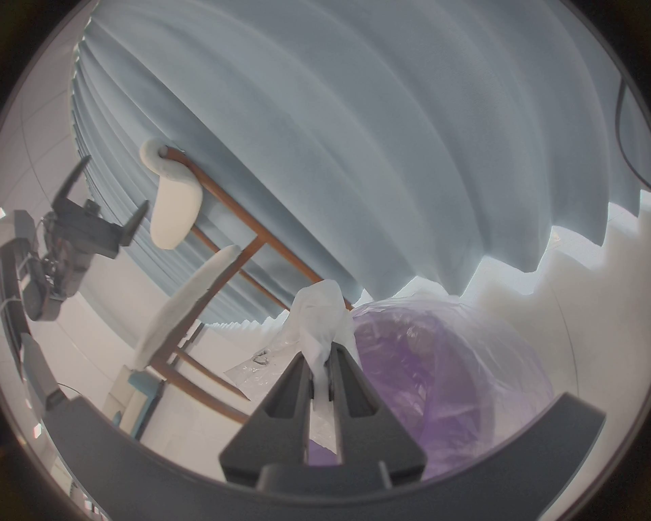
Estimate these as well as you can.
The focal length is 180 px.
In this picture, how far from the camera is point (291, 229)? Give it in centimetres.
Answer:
44.7 cm.
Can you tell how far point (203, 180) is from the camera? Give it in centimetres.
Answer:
36.8 cm.
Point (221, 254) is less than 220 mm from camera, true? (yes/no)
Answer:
No.
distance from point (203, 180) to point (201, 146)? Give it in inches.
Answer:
3.4 in.
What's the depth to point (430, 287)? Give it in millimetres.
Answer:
443 mm.
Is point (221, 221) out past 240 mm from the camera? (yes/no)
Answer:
Yes.
